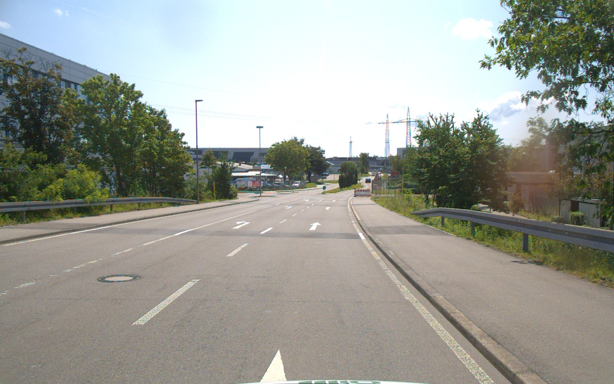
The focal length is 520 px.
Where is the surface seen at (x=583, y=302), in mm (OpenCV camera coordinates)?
(3316, 1326, 6311)

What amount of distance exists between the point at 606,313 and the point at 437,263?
13.8 feet

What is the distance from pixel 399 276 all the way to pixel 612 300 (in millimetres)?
3457

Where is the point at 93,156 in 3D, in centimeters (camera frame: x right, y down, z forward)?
(-1393, -194, 3284)

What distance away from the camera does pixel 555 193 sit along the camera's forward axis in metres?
42.0

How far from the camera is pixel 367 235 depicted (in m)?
17.4

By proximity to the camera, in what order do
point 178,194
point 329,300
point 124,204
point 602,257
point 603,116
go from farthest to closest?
point 178,194
point 124,204
point 603,116
point 602,257
point 329,300

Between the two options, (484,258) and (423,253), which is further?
(423,253)

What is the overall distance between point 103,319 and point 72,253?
652 centimetres

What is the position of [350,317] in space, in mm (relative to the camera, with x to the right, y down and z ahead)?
(453, 1456, 6140)

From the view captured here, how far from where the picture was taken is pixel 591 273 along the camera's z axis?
26.5 ft

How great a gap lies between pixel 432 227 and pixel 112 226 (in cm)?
1187

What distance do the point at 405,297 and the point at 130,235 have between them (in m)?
11.3

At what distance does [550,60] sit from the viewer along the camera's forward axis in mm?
12597

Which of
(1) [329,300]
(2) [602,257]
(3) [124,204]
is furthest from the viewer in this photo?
(3) [124,204]

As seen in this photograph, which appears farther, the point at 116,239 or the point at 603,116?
the point at 603,116

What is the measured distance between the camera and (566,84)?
14.8m

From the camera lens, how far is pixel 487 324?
18.0ft

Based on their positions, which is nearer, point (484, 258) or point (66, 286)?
point (66, 286)

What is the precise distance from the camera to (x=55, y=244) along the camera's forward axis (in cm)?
1353

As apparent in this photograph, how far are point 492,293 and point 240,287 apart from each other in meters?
3.68

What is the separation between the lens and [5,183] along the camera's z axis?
22.0m

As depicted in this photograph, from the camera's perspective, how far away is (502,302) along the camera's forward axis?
21.5 feet
